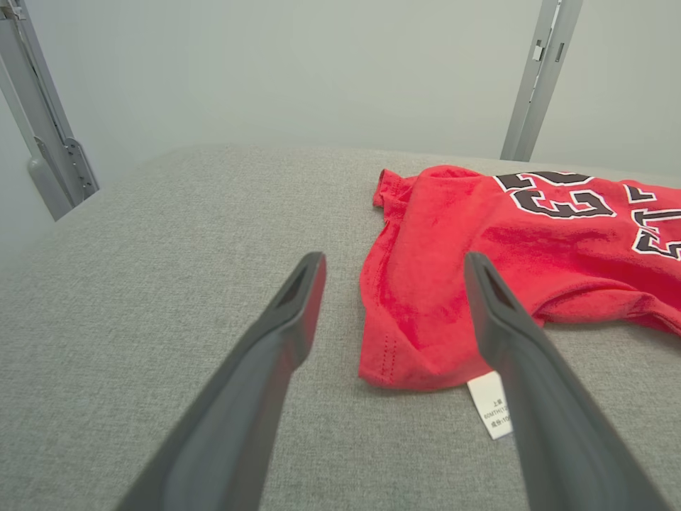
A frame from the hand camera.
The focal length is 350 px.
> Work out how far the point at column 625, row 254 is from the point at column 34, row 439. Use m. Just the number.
0.37
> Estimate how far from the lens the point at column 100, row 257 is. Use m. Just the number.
0.29
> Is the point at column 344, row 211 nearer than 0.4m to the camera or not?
Yes
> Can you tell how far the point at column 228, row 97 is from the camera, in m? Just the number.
0.75
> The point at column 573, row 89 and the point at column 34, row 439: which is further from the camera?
point at column 573, row 89
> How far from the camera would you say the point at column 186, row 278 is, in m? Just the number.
0.26
